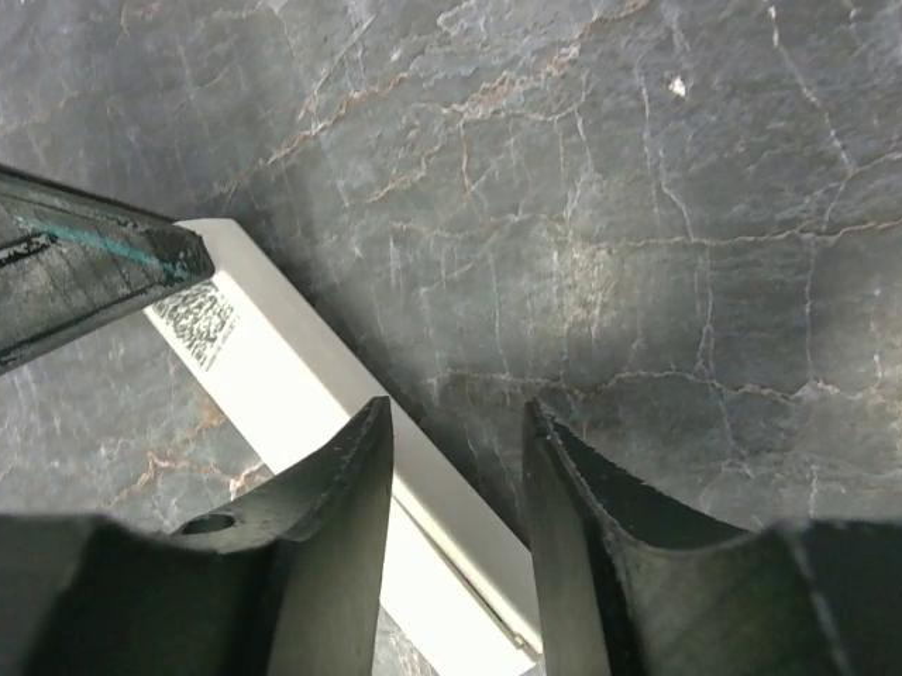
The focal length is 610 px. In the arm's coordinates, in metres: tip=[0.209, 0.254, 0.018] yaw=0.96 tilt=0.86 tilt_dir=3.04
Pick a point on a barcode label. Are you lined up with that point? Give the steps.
Barcode label: pixel (196, 310)
Where the gripper would land, going straight down: (481, 397)
Offset right in the picture ≈ -0.079 m
Offset up in the picture ≈ 0.020 m
Picture right, in the arm's axes = (cos(yaw), sin(yaw)) = (cos(0.96), sin(0.96)) = (0.574, 0.819)
Picture up, in the arm's axes = (-sin(yaw), cos(yaw)) = (-0.819, 0.574)
Move = offset right · picture right + offset up · picture up = -0.079 · (0.574, 0.819) + 0.020 · (-0.819, 0.574) = (-0.062, -0.053) m
Target = tip + move = (0.209, 0.254) + (-0.062, -0.053) = (0.147, 0.201) m
Distance to move = √((-0.062)² + (-0.053)²) = 0.082 m
Lined up (within 0.02 m)? 0.082 ≥ 0.02, so no
